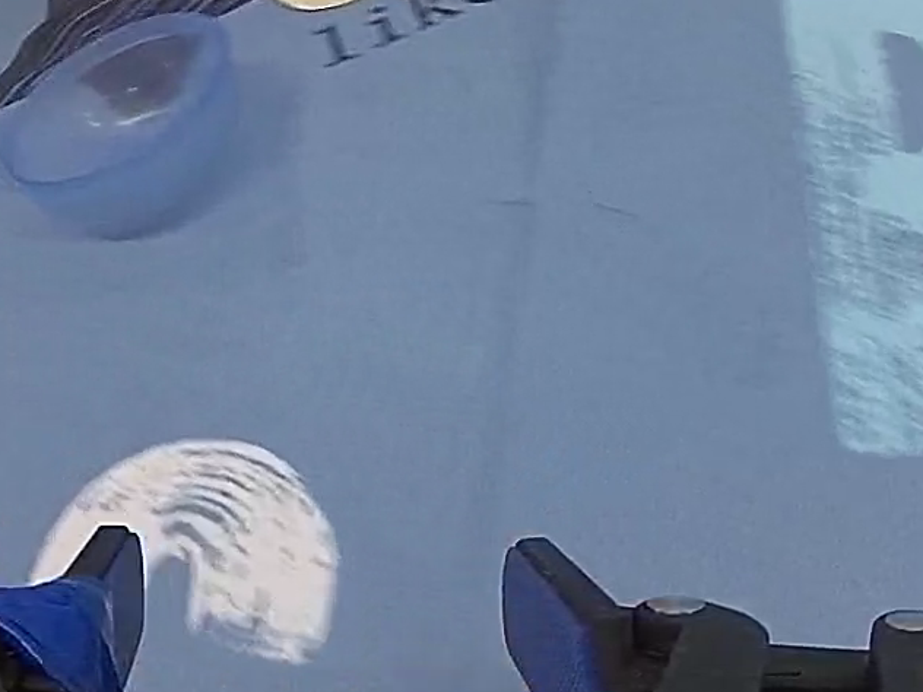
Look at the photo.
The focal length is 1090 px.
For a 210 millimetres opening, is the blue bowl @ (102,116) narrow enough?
yes
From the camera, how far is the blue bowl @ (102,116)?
18 inches
